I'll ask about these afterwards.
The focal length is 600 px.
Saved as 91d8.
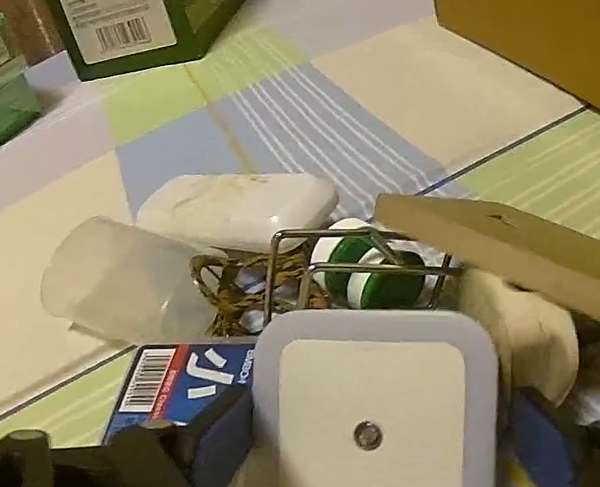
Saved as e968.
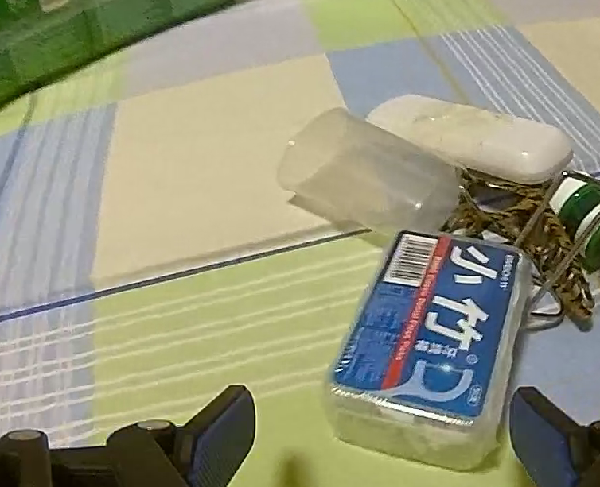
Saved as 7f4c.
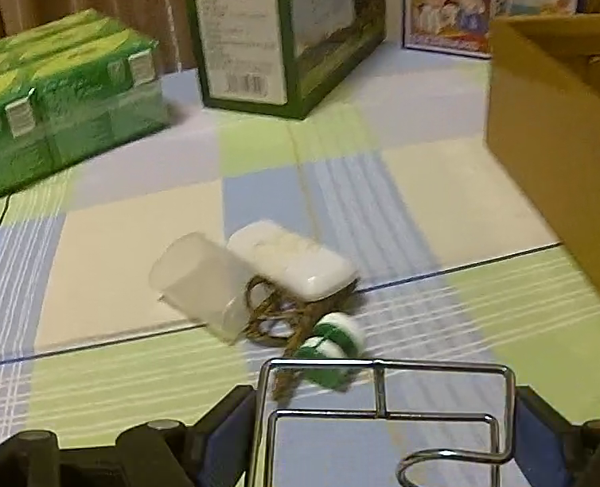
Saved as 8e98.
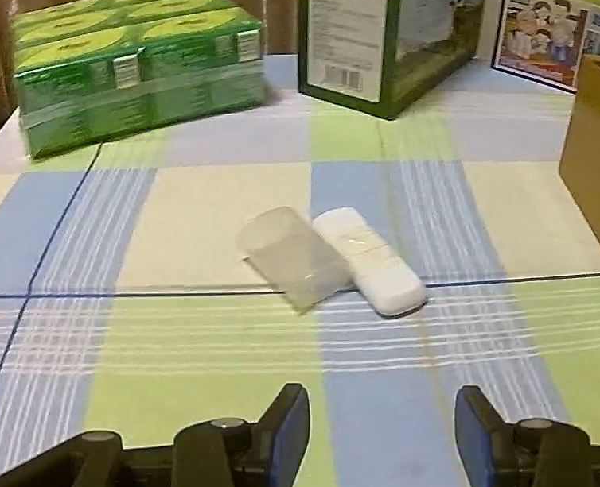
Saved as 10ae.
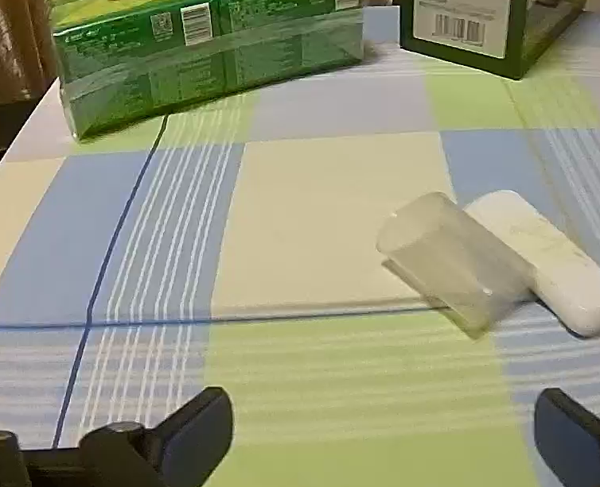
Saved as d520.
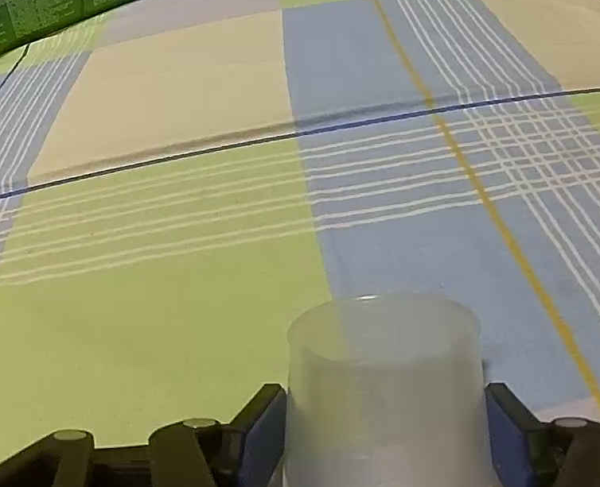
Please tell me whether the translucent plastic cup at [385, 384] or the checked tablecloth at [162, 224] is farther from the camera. the checked tablecloth
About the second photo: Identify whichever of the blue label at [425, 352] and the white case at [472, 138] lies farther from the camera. the white case
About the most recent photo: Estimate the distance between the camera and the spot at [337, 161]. 268 mm
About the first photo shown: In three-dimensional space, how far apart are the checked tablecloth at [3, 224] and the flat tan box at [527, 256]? 319 mm
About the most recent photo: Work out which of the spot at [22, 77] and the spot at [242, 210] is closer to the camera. the spot at [242, 210]
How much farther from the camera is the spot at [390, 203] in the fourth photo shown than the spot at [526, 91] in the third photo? 86 mm
